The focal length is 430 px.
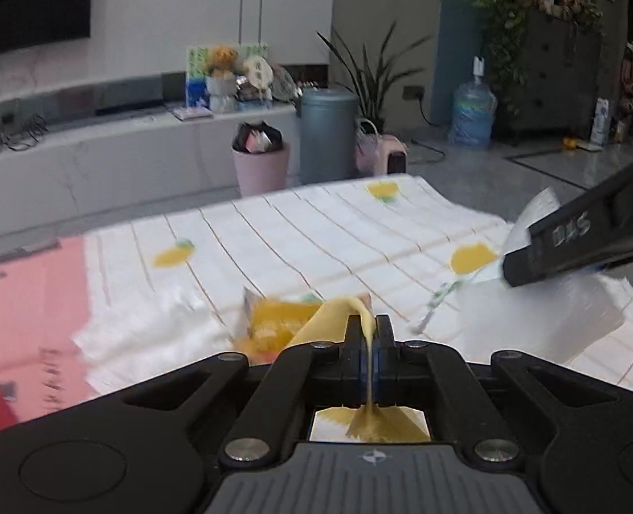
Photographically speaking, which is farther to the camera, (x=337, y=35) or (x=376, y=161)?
(x=337, y=35)

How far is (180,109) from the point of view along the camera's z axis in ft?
5.679

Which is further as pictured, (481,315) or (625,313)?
(625,313)

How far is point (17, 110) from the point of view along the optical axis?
138.0 centimetres

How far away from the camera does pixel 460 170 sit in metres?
2.052

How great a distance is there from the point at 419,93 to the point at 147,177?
1.628 meters

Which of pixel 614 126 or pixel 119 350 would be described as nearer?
pixel 119 350

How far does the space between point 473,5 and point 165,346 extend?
2.685 meters

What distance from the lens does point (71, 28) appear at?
1.274 metres

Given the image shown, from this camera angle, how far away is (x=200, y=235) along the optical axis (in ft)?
1.633

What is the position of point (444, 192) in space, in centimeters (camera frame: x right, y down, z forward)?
(54.7, -27.7, 176.8)

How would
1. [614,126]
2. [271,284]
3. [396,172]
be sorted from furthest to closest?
[614,126], [396,172], [271,284]

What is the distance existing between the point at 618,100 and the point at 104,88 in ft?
14.434

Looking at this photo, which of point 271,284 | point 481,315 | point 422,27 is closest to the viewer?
point 481,315

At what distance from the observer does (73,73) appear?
1.440m

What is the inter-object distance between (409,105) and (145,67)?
149.8cm

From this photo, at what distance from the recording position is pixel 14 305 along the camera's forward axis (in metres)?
0.355

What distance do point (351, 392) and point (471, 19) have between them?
2.773 meters

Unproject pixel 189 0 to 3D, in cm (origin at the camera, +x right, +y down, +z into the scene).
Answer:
(-57.9, -107.0, 153.0)

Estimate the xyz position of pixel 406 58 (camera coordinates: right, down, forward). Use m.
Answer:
(0.488, -1.114, 2.186)

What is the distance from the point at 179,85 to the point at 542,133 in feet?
8.745

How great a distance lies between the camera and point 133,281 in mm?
410

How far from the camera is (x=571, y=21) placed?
234.2cm
